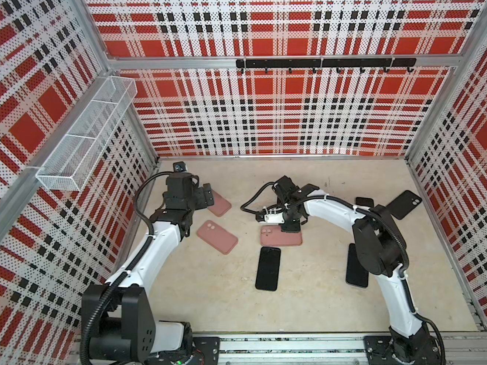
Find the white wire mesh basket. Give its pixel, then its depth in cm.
(74, 160), 71.1 cm
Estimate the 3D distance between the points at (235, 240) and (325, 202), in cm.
42.7
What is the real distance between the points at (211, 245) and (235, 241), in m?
0.087
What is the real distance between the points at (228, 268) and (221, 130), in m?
0.584
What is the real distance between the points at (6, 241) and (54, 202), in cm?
14.7
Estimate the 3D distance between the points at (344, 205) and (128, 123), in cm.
90.3
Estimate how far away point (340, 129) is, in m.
1.189
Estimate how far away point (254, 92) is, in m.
1.034
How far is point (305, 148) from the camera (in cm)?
127.3
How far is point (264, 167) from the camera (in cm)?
120.6
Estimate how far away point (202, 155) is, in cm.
127.9
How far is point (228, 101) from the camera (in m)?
1.064
